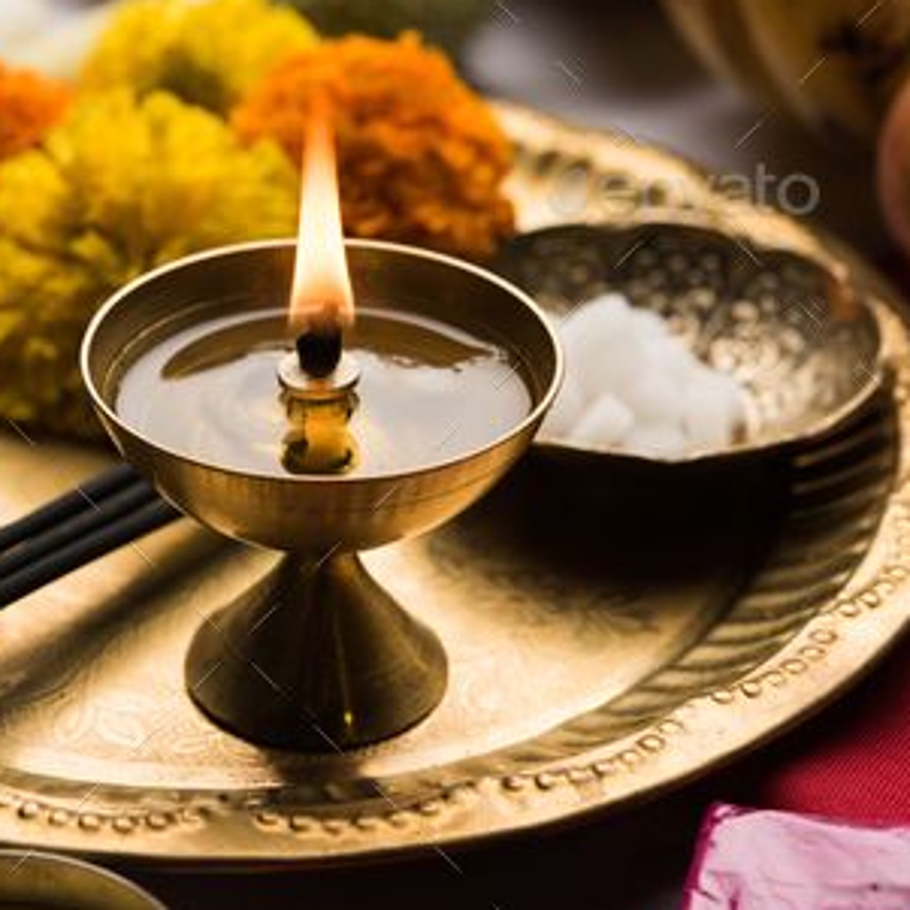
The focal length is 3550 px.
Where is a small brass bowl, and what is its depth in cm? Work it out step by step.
Position in the image: (721, 321)
Edge pixels: (509, 243), (878, 388)
Apparent size = sqrt((878 - 509)**2 + (388 - 243)**2) = 396 px
Real size ~ 7.3 cm
Distance = focal length * real size / apparent size = 3550 * 7.3 / 396 = 65.4 cm
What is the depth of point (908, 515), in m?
0.607
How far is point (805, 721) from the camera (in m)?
0.559
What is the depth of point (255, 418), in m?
0.544
